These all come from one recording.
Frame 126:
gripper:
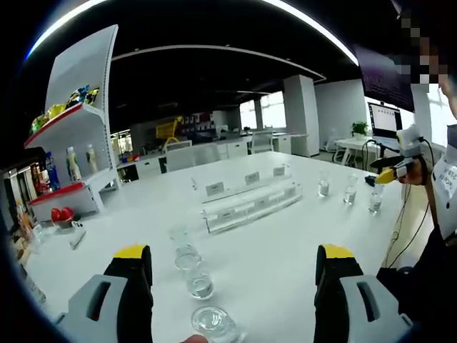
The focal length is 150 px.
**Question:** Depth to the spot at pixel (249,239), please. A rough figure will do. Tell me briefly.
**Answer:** About 13 in.

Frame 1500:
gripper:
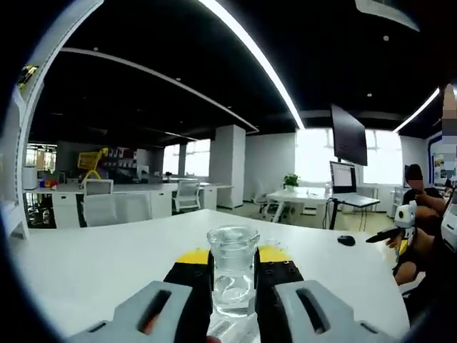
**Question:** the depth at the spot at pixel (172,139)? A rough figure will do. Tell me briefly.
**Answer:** Somewhere near 215 in.

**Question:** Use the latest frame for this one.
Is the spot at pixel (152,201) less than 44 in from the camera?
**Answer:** No.

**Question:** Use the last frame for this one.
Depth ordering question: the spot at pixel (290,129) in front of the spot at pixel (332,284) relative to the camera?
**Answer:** No.

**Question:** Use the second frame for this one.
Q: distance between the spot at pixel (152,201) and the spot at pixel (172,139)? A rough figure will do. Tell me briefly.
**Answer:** approx 158 in

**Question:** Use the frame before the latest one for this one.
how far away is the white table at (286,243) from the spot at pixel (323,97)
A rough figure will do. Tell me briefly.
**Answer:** I'd say 225 in.

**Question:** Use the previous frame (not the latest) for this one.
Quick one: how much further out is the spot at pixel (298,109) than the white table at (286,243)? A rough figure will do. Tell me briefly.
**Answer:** The spot at pixel (298,109) is 143 in farther back.

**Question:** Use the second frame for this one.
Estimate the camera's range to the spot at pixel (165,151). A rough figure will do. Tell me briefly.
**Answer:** The camera is 205 in from the spot at pixel (165,151).

